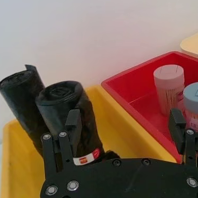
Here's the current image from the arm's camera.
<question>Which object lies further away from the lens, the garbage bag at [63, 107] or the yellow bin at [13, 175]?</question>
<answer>yellow bin</answer>
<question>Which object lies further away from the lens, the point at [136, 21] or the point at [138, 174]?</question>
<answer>point at [136, 21]</answer>
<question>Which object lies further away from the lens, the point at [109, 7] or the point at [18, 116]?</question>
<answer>point at [109, 7]</answer>
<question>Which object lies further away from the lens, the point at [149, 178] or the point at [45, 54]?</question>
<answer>point at [45, 54]</answer>
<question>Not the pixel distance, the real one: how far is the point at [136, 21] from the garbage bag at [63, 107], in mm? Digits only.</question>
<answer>360</answer>
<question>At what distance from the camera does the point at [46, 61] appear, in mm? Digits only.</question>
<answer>446</answer>
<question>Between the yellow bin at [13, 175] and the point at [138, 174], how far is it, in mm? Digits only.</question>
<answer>243</answer>
